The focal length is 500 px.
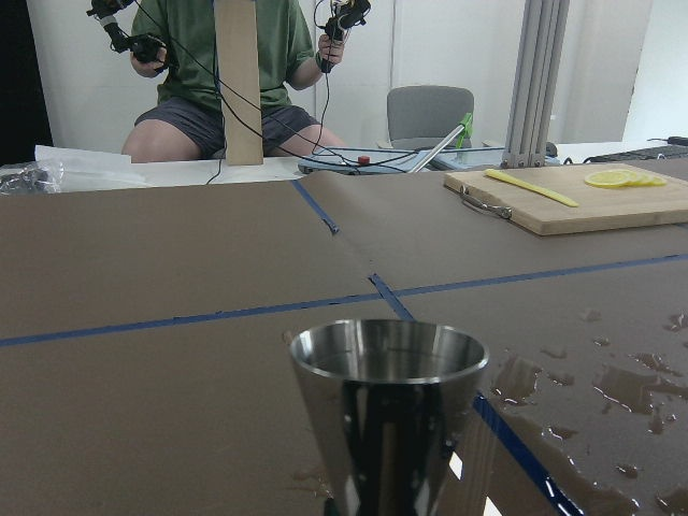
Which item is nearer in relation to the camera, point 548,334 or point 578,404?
point 578,404

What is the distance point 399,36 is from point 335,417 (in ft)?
9.059

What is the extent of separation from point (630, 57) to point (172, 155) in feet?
7.220

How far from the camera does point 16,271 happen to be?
44.9cm

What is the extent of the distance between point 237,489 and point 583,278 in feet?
1.150

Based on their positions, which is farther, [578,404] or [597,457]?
[578,404]

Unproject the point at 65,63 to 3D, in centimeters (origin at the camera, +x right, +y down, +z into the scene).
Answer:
(-121.6, -85.7, 216.7)

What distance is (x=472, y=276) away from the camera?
0.448 m

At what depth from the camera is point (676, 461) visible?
0.248 m

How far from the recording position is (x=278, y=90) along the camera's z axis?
66.51 inches

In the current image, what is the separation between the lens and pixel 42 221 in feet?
1.878

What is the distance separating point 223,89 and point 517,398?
3.779 ft

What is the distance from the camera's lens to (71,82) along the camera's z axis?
2.199 m

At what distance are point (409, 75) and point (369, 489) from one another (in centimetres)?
279.3

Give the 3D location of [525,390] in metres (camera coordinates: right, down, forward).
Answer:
(0.108, 0.078, 0.299)

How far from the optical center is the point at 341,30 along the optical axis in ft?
4.578

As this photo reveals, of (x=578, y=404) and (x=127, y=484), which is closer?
(x=127, y=484)

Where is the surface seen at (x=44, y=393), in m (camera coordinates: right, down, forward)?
(-0.176, 0.078, 0.292)

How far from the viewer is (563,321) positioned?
37.5cm

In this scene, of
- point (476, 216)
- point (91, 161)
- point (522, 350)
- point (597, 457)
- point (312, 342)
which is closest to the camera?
point (312, 342)

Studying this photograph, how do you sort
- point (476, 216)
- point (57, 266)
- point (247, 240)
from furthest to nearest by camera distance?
point (476, 216) → point (247, 240) → point (57, 266)

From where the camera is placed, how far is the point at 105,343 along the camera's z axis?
0.342 metres

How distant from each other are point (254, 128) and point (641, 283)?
1.053 metres
